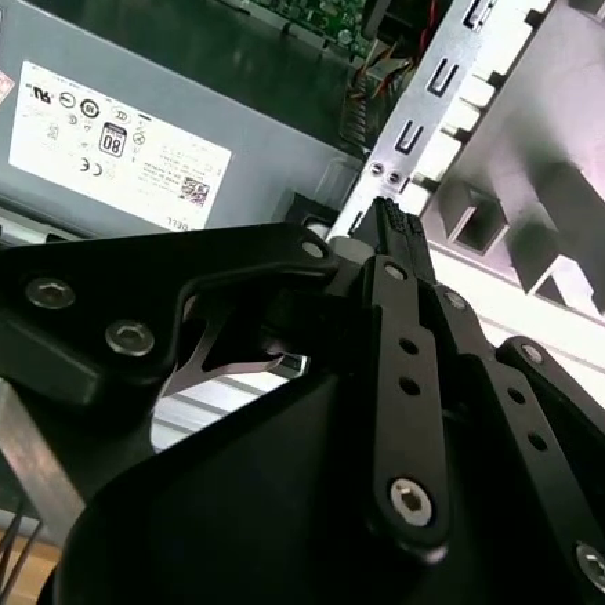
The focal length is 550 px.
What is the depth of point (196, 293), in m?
0.091
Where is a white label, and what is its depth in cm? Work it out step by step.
Pixel: (83, 141)
Endpoints: (15, 111), (215, 195)
Size in pixels = sqrt((215 - 15)^2 + (195 - 111)^2) = 217 px
True size ≈ 7.8 cm
Distance = focal length * true size / size in pixels = 550 * 7.8 / 217 = 19.8 cm
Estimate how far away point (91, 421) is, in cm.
7.3
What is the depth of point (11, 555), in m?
0.509
